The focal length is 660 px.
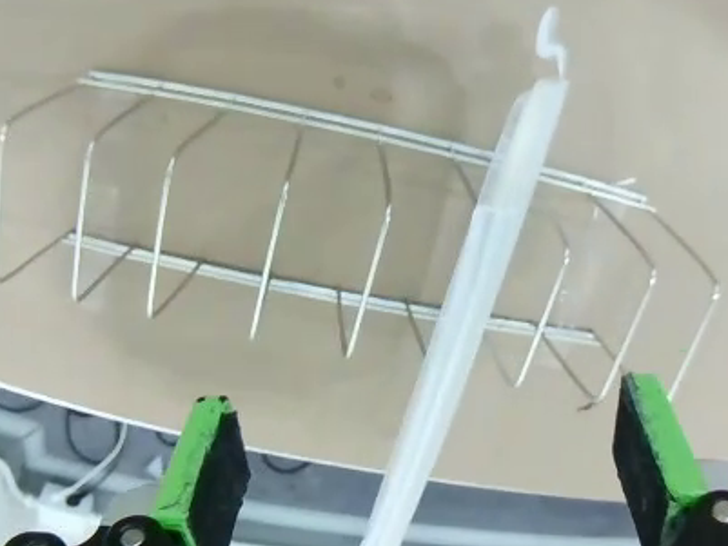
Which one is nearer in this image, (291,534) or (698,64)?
(698,64)

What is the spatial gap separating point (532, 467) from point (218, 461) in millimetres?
328

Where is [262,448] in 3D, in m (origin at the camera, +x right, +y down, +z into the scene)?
(-0.063, 0.107, 0.392)

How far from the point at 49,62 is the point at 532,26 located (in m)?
0.24

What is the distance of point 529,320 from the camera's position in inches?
14.35

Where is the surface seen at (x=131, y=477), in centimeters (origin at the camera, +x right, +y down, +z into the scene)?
(-56.6, 49.4, 148.4)

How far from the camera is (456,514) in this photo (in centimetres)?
158.8

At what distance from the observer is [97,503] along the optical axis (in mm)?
1437

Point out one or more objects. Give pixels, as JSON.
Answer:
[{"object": "wire rack", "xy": [347, 238]}]

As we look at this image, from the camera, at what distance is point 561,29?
0.993ft

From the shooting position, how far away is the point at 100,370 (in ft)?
1.21

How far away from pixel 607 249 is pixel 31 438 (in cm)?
151.3

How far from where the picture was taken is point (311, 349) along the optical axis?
366 millimetres

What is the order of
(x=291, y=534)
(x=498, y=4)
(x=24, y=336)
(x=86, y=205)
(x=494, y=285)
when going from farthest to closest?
(x=291, y=534) → (x=24, y=336) → (x=86, y=205) → (x=498, y=4) → (x=494, y=285)

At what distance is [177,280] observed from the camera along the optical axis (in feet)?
1.14

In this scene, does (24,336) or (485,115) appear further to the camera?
(24,336)

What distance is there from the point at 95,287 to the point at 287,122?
5.59 inches

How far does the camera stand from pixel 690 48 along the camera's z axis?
0.31 meters
